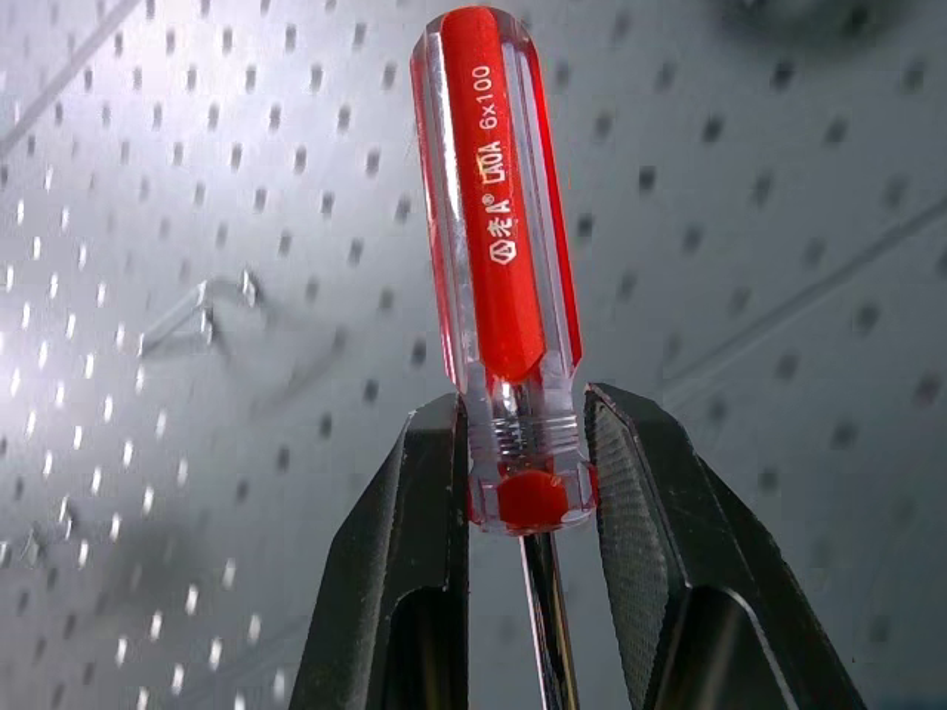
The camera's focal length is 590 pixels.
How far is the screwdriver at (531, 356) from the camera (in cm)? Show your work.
Real span ≈ 2.3 cm
Opposite edges: (446, 367), (580, 350)
Span in pixels = √((580 - 446)² + (367 - 350)²) = 135 px
Depth = focal length × real span / span in pixels = 590 × 2.3 / 135 = 10.1 cm
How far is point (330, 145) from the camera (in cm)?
23.7
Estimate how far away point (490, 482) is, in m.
0.10
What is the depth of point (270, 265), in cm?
24.3
